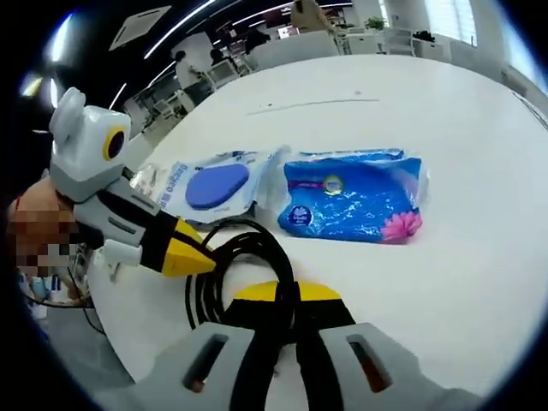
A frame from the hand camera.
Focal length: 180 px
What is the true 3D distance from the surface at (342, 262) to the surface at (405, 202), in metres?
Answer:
0.076 m
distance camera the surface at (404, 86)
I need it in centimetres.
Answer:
28.5 cm
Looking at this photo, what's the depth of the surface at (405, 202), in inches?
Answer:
5.2 in
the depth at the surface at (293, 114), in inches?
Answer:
12.3 in
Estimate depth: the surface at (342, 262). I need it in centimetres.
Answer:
13.4 cm
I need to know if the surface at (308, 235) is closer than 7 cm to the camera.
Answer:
no
